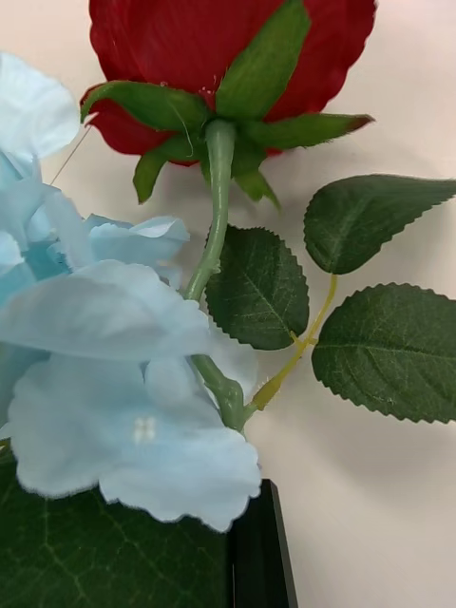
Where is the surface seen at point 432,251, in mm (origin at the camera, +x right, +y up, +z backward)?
(81, 21, -143)

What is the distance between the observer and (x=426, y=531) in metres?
0.13

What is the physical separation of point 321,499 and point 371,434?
3.1 cm

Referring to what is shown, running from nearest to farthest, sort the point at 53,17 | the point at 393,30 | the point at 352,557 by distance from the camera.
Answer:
the point at 352,557 < the point at 393,30 < the point at 53,17

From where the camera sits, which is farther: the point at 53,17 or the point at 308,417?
the point at 53,17

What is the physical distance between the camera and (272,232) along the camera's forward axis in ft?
0.51

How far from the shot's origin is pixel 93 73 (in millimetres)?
181

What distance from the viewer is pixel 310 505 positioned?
5.51 inches

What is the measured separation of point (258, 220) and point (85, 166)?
8.7 cm

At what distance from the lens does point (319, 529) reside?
0.454 feet

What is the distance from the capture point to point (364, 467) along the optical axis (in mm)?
138

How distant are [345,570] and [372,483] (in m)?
0.03

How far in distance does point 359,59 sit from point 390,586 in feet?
0.68

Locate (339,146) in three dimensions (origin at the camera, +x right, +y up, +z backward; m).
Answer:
(0.048, 0.066, -0.154)

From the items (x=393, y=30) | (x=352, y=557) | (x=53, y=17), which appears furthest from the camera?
(x=53, y=17)

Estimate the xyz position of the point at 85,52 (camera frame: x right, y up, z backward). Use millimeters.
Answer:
(-68, 126, -183)

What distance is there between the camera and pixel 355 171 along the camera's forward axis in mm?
152

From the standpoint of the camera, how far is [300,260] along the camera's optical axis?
5.98 inches

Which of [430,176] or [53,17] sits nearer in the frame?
[430,176]

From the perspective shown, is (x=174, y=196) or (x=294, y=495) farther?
(x=174, y=196)

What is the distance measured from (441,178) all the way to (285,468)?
0.13 m

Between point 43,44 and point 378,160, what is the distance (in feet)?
0.58

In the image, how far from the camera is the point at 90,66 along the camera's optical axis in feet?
0.60
